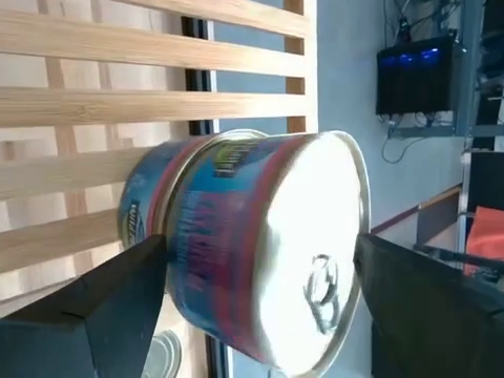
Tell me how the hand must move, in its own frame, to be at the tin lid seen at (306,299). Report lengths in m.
right 0.013 metres, down 0.018 metres and back 0.003 metres

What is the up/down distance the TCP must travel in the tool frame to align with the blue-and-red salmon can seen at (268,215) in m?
up 0.014 metres

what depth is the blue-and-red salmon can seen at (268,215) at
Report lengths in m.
0.098 metres

